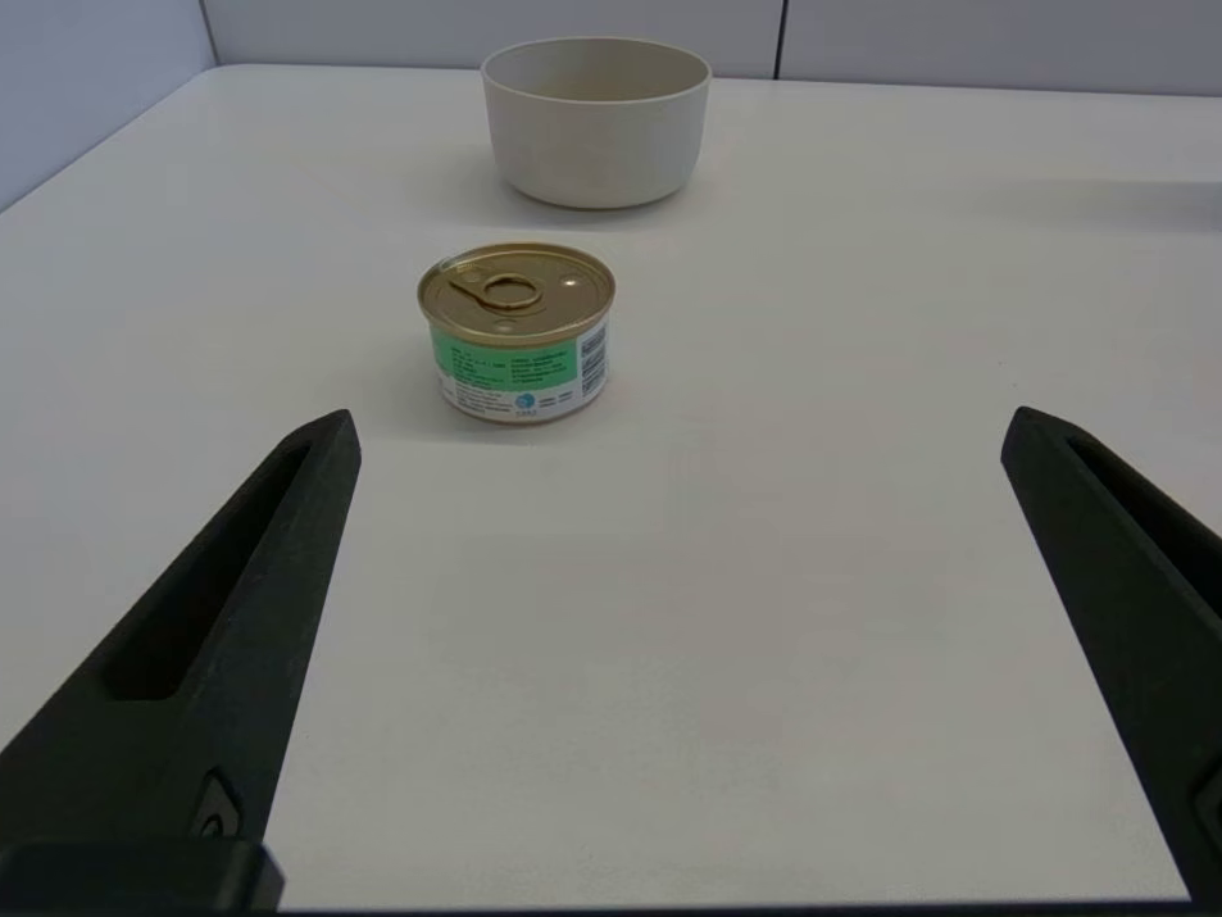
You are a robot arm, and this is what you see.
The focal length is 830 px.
The beige bowl located at [595, 121] or the tin located at [517, 331], farther from camera?
[A] the beige bowl [B] the tin
Answer:
A
Let me know whether the tin located at [517, 331] exceeds 30 millimetres in width.
[A] No [B] Yes
Answer:
B
